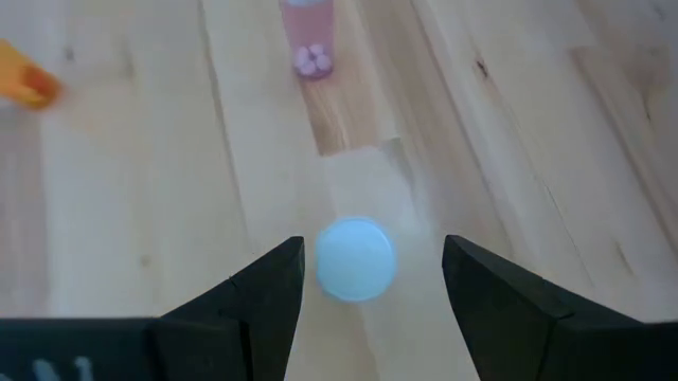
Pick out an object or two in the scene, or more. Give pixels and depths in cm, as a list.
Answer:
- pale green bottle [356, 257]: 10.1 cm

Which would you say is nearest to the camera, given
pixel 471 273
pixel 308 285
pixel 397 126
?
pixel 471 273

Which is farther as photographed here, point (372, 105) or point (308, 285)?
point (372, 105)

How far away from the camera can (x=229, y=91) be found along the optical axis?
0.609 ft

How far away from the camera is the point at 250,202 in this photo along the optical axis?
0.169 meters

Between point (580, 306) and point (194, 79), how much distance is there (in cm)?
19.7

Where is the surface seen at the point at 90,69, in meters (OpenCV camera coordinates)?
(-0.143, -0.069, 0.190)

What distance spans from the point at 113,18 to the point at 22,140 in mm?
85

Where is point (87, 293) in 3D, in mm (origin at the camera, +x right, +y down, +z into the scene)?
(-121, 48, 158)

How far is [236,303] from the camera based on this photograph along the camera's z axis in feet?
0.207

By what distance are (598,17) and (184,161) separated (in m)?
0.249

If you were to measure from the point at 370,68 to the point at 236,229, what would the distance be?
112mm

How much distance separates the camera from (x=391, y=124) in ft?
0.590

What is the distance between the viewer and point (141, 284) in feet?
0.520

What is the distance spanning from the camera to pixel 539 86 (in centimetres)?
18.5

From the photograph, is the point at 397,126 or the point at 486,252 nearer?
the point at 486,252

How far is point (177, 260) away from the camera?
6.36 inches

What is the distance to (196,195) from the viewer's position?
17.0 cm
